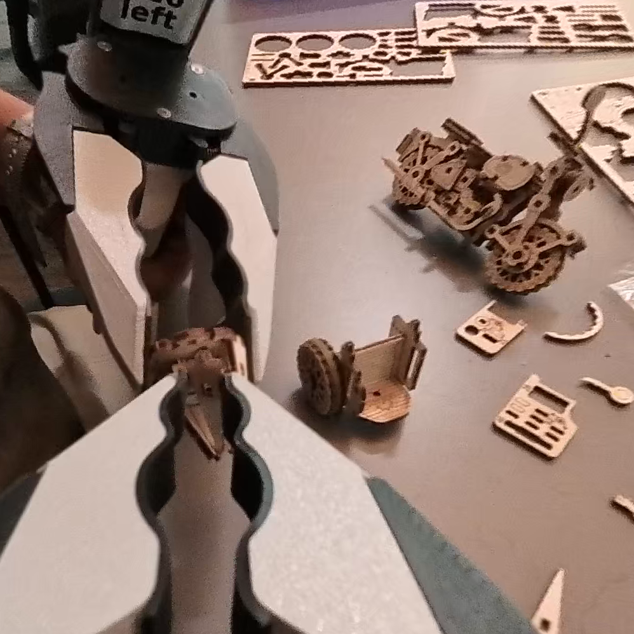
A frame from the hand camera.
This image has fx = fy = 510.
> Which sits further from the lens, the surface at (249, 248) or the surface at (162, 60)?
the surface at (162, 60)
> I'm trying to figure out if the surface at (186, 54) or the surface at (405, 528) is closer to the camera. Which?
the surface at (405, 528)
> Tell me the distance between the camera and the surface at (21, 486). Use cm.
about 7.8 cm
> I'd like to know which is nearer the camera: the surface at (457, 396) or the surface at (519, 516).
the surface at (519, 516)
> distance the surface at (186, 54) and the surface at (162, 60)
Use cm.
about 1.6 cm
